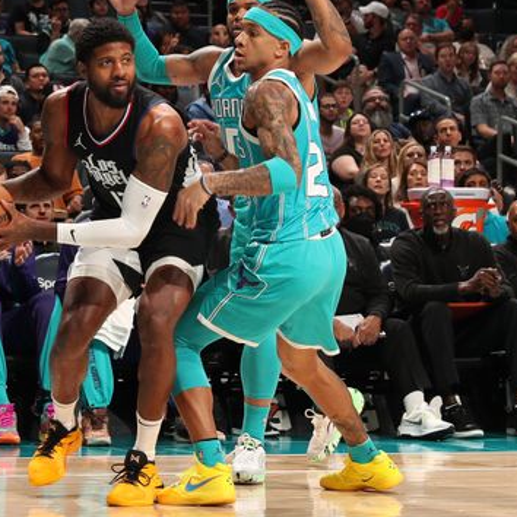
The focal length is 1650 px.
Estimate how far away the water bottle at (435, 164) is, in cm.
1132.0
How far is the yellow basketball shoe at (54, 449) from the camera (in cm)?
658.6
